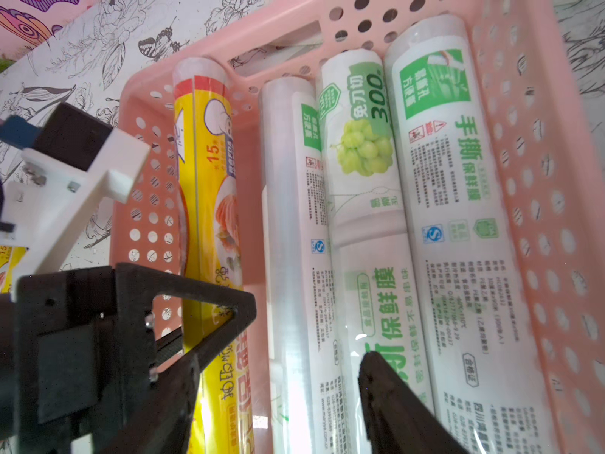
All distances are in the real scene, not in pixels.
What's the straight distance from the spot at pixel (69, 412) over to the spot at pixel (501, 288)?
approx. 176 millimeters
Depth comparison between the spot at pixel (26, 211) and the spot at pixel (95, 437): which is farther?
the spot at pixel (26, 211)
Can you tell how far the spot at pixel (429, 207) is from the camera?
approx. 146 millimeters
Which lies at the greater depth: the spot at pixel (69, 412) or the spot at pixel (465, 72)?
the spot at pixel (465, 72)
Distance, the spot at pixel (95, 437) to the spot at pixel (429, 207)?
approx. 170 millimeters
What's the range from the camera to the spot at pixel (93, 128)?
approx. 113 millimeters
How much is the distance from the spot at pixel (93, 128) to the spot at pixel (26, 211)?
approx. 45 millimeters
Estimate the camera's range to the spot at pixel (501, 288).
approx. 129 millimeters
